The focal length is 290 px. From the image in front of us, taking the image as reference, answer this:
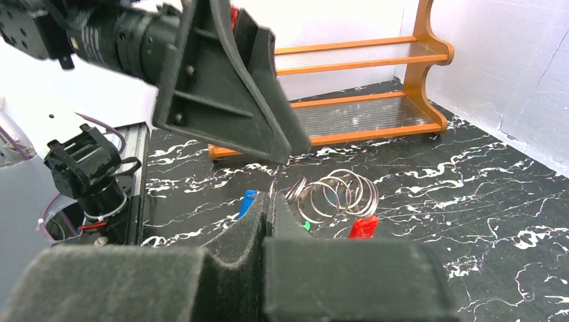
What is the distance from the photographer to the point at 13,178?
59.4 cm

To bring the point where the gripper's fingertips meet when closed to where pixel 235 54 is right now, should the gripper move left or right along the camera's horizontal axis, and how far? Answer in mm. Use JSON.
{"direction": "left", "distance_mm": 22}

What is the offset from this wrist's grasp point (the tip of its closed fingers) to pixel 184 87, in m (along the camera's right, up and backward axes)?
(-0.054, 0.065, -0.029)

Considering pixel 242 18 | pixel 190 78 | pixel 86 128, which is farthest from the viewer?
pixel 86 128

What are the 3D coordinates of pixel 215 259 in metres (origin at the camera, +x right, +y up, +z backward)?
(-0.010, -0.013, -0.041)

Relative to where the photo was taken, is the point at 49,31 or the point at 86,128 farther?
the point at 86,128

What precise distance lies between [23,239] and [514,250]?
729 mm

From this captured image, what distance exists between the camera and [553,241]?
0.40 metres

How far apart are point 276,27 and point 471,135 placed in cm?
51.2

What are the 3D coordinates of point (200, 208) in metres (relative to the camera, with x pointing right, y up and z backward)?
(-0.141, -0.074, -0.488)

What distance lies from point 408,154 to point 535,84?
0.833 feet

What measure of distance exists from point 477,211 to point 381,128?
26.0cm

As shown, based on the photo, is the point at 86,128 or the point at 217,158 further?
the point at 217,158

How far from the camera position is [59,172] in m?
0.39

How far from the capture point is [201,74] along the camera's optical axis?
18.0 cm

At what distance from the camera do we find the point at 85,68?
2.074ft

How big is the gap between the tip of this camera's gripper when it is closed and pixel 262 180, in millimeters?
390

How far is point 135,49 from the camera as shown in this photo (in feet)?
0.69

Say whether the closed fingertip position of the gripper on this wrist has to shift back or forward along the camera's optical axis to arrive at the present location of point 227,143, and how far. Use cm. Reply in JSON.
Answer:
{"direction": "forward", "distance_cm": 3.6}

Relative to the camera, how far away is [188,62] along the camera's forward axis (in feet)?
0.57

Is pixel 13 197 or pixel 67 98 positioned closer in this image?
pixel 13 197

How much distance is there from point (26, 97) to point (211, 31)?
0.37 meters

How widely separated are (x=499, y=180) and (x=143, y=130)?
29.89 inches

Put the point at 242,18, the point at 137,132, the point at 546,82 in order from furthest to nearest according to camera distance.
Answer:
the point at 137,132 → the point at 546,82 → the point at 242,18

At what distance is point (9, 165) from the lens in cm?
63.0

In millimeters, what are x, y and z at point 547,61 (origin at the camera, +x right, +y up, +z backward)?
(459, 179, -503)

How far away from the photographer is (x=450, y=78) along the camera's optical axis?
27.57 inches
